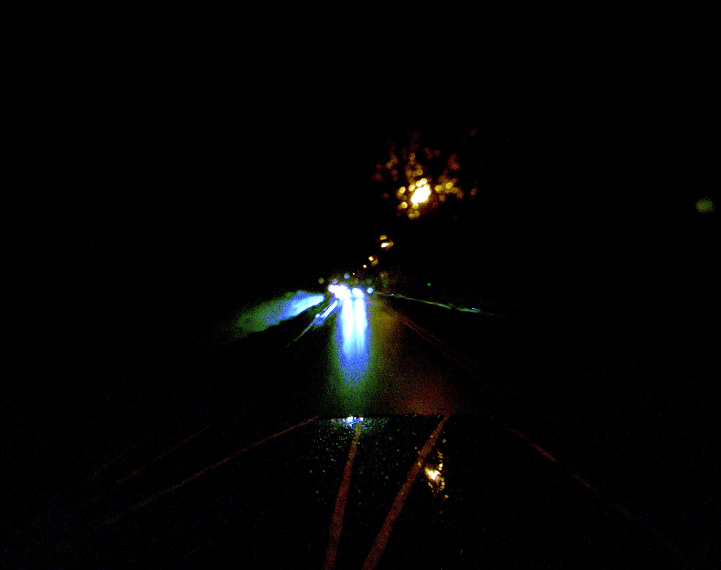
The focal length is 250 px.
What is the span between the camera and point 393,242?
63.3 ft

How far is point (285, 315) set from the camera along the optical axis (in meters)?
10.7

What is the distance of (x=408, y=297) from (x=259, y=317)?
67.4 ft

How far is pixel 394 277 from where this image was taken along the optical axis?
138ft

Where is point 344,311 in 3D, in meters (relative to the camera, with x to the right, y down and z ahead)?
(-1.17, 1.54, 16.79)

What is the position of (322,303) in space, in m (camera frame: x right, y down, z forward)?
(-3.35, 1.37, 21.69)

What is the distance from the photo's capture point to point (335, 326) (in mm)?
10383

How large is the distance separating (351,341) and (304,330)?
224 cm

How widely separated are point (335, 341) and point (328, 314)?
798cm

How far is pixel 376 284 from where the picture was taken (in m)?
74.8

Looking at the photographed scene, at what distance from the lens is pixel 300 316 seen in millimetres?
13098

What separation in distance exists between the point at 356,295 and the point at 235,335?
972 inches

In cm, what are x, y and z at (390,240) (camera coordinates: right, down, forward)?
(223, -368, 1983)

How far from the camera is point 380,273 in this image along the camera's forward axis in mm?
67173

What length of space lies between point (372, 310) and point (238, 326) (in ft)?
33.9

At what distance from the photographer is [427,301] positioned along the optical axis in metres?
20.6

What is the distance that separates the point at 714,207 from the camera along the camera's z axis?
16.7 feet
